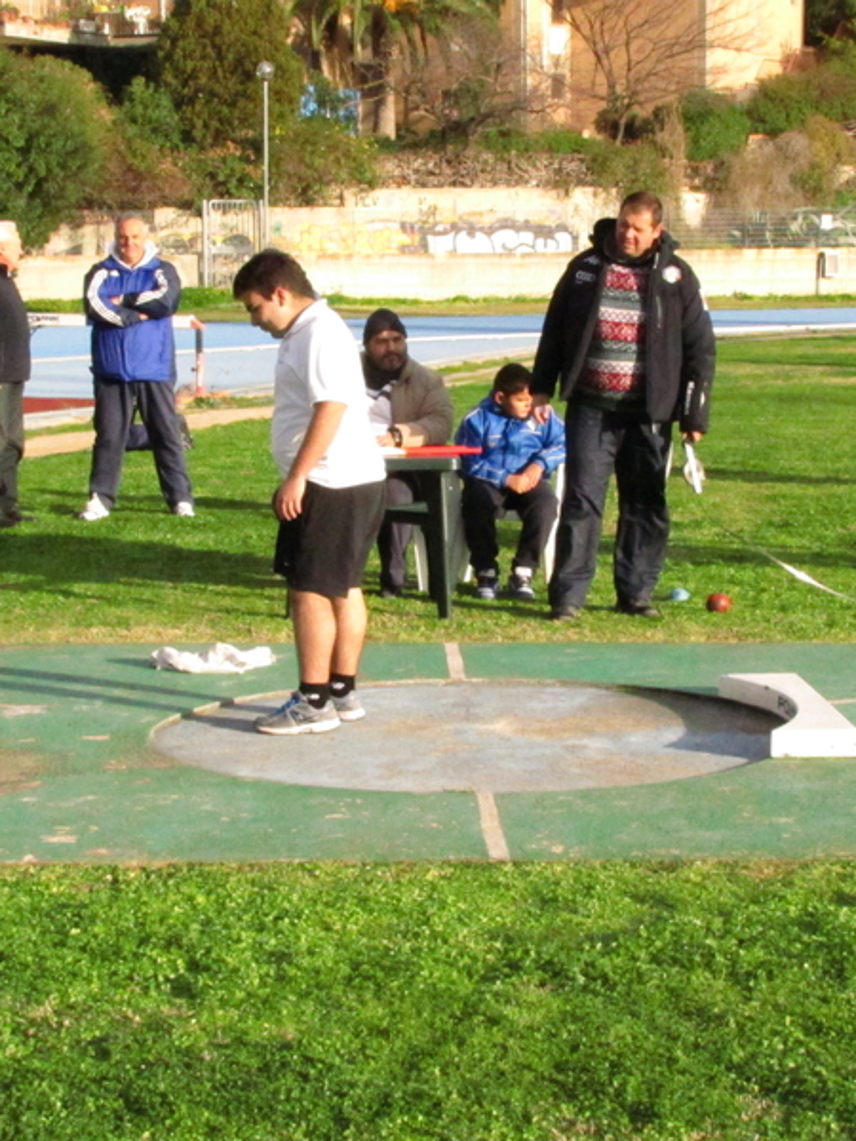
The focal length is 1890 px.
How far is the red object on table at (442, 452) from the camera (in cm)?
885.9
